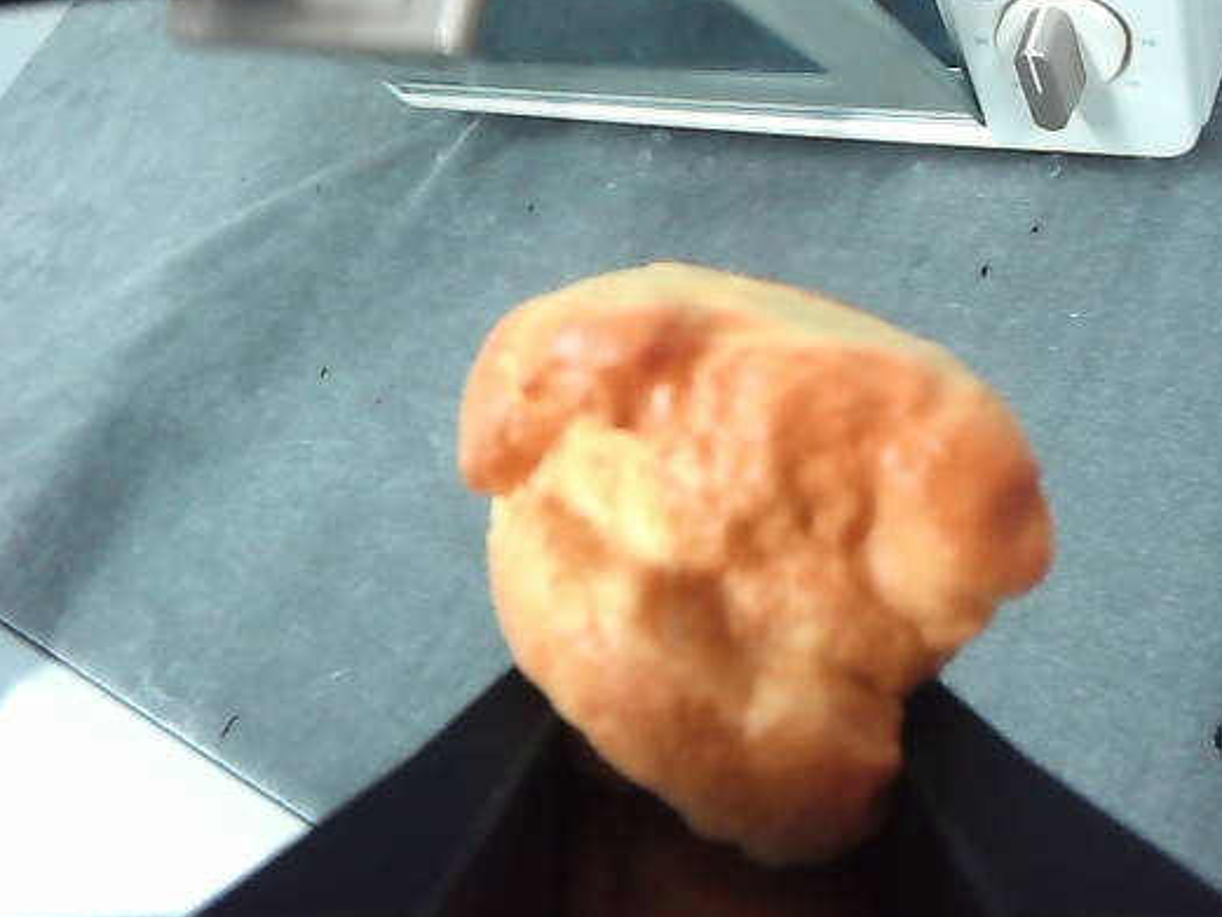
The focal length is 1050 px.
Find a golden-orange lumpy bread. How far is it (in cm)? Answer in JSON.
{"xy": [768, 503], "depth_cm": 8.0}
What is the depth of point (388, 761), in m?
0.379
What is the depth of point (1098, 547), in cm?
30.8
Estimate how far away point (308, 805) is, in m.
0.385
